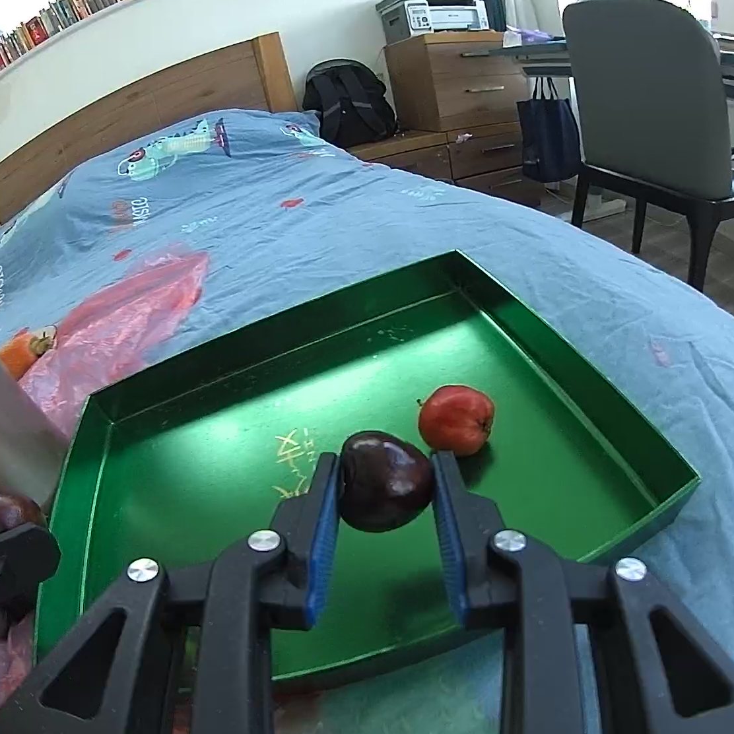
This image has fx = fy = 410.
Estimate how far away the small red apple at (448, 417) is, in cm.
18.8
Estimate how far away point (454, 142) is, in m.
1.434
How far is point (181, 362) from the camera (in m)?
0.262
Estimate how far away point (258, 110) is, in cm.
124.6
